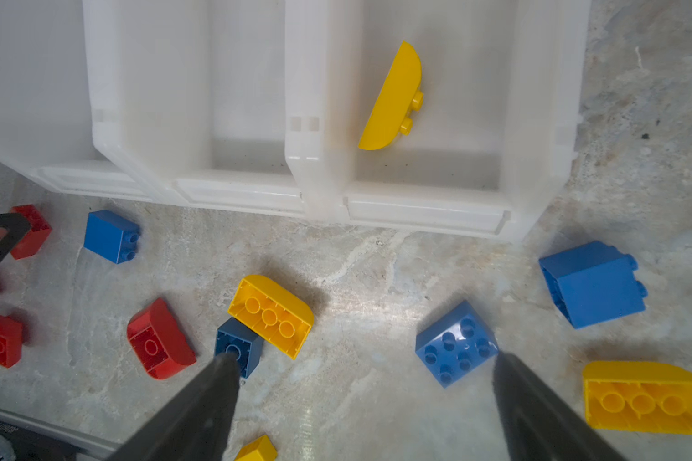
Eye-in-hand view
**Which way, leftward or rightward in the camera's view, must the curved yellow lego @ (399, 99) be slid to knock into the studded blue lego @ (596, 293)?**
rightward

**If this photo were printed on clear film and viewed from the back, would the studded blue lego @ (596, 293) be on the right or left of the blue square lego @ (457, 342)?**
left

